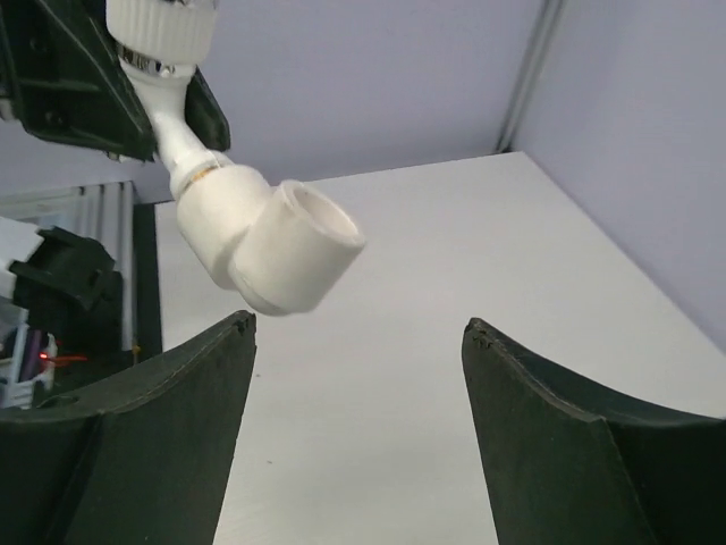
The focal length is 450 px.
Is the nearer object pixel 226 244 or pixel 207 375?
pixel 207 375

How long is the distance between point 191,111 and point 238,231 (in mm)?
82

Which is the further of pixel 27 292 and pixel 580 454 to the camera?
pixel 27 292

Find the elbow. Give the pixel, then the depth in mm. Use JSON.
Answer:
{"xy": [278, 243], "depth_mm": 137}

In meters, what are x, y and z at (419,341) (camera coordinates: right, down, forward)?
(0.069, 0.088, 0.565)

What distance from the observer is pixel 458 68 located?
77.8 centimetres

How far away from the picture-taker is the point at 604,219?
73.3 centimetres

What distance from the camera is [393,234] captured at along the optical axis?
695 mm

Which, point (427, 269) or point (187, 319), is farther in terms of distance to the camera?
point (427, 269)

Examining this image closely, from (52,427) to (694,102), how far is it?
720 mm

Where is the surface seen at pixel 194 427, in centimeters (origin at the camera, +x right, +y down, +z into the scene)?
(-3.8, 3.5, 9.8)

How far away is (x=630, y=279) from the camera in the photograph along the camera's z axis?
66.2cm

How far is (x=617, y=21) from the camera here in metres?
0.64

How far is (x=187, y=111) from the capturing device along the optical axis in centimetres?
19.4

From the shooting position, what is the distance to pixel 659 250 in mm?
647

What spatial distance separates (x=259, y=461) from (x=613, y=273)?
56.6cm

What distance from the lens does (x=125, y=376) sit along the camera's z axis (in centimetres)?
9.1

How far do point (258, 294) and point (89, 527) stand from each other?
8.3cm
